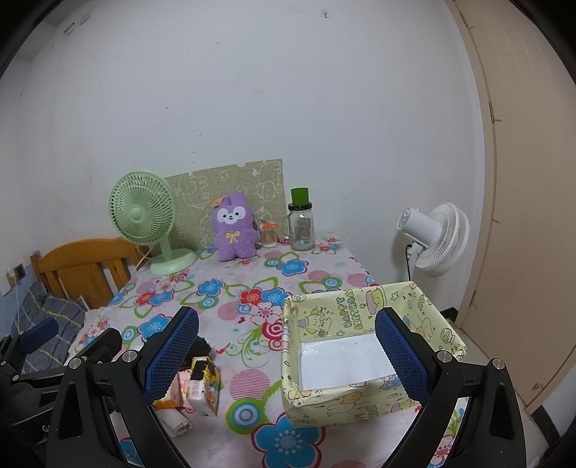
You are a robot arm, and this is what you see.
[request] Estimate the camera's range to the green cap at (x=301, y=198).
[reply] Approximately 0.63 meters.
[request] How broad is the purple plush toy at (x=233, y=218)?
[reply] It's about 0.12 meters across.
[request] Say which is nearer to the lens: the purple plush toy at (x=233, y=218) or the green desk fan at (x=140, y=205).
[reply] That would be the green desk fan.
